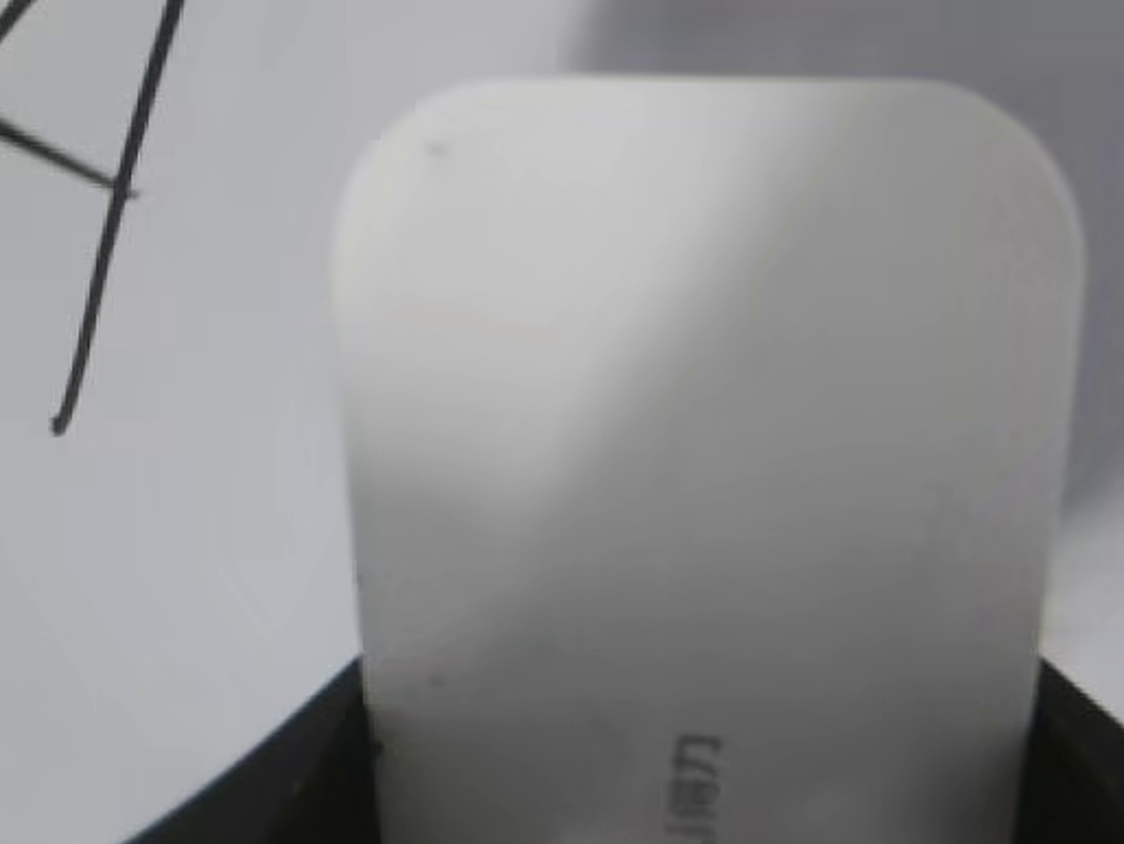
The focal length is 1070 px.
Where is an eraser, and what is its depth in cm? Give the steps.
Pixel: (709, 547)
Endpoints: (357, 563), (1046, 563)
Size in the image = 1046 − 357 = 689 px
True size ≈ 6.2 cm
Distance = focal length × true size ÷ size in the image = 1070 × 6.2 ÷ 689 = 9.6 cm
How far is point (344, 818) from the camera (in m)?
0.09
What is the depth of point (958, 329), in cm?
9.1
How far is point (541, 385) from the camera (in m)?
0.09
